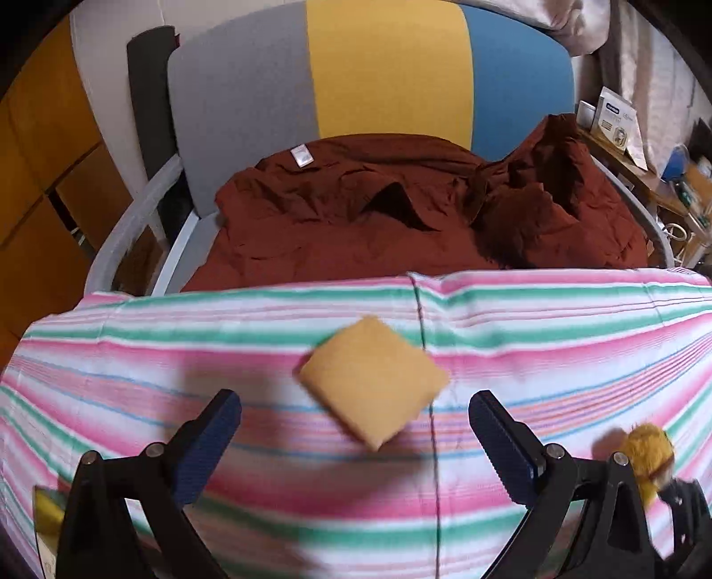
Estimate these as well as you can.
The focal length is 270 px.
Input: Estimate the distance between the camera and point [541, 207]. Report lengths in cm.
Output: Close to 31.7 cm.
Input: distance from camera to point [486, 485]? Report lengths in cm.
Output: 13.0 cm, roughly.
Input: Which is further off, point [325, 158] or point [370, 320]?
Output: I'd go with point [325, 158].
Input: Has point [347, 253] got more than 62 cm of space between it and the camera?
Output: No.
Input: Point [220, 438] — depth? Report lengths in cm.
Output: About 8.4 cm from the camera.
Input: How far does the camera sit from point [216, 277]? Report lengths in cm.
Output: That's 43.9 cm.
Input: distance from point [486, 485] to point [541, 207]? Report lengths in cm.
Output: 38.1 cm
